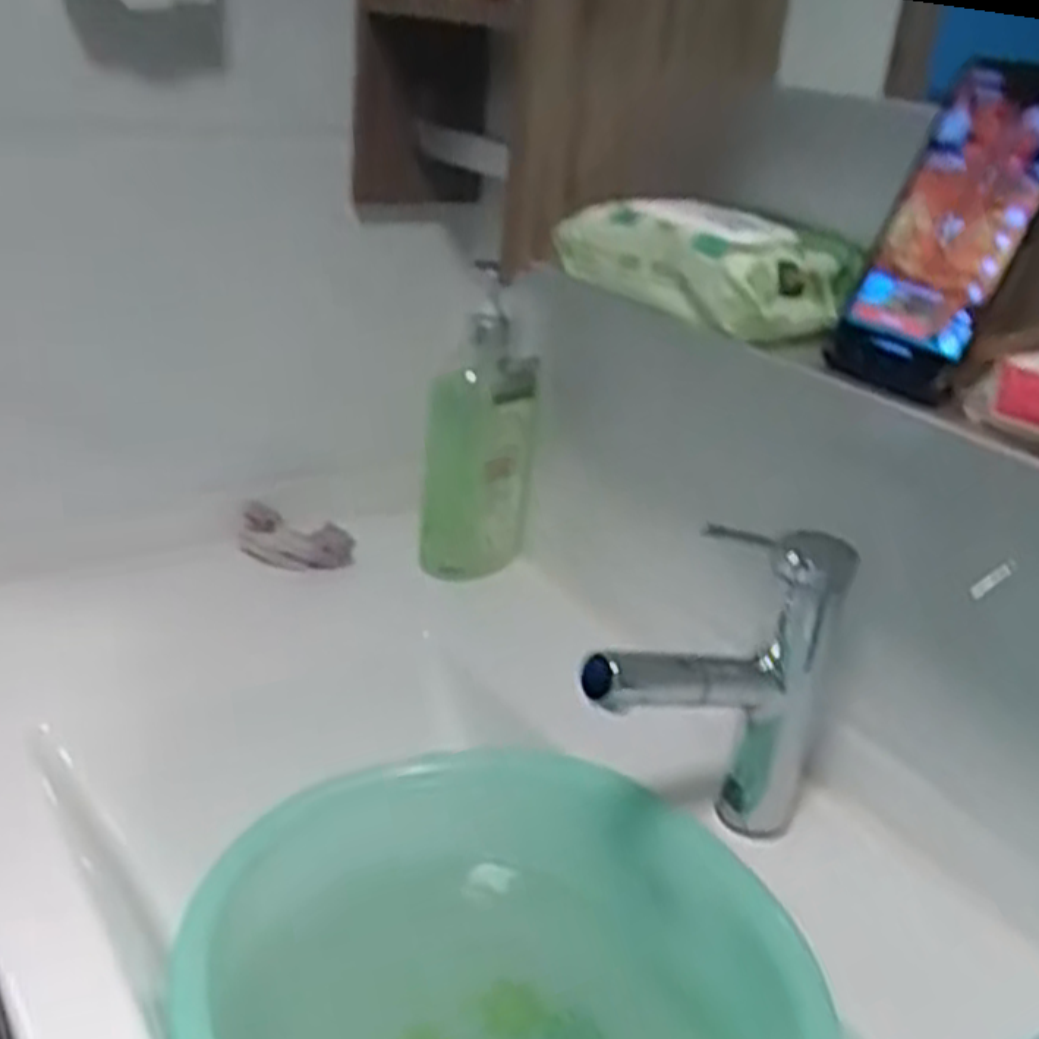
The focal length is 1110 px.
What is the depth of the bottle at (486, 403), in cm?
98.1
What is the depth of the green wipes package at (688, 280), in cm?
67.5
